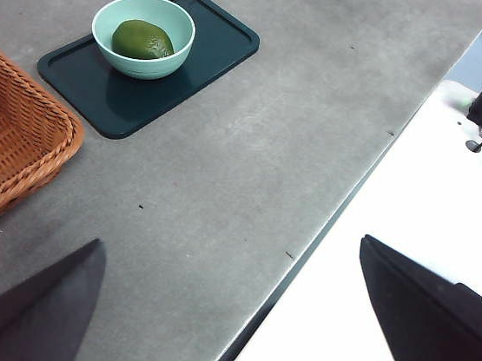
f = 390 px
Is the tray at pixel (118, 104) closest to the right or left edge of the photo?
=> Left
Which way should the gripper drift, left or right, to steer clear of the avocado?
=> Right
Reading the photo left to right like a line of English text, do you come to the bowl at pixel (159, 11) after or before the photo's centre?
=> Before
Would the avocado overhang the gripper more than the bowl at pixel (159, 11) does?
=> No
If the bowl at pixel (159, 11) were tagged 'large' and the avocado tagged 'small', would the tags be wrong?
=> No
